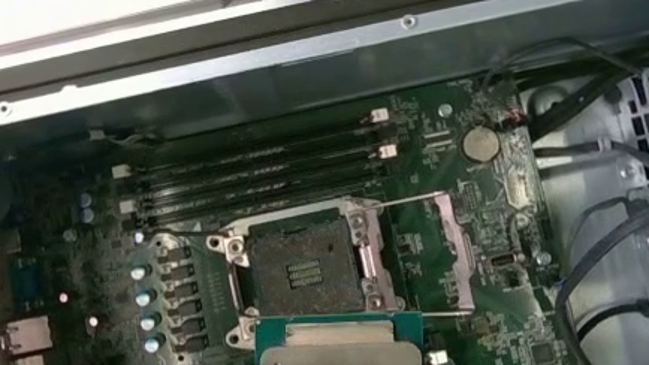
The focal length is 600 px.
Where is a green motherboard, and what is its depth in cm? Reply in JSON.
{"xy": [118, 259], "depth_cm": 34.1}
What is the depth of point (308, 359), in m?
0.157
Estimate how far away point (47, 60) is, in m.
0.198
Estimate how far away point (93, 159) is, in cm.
34.6
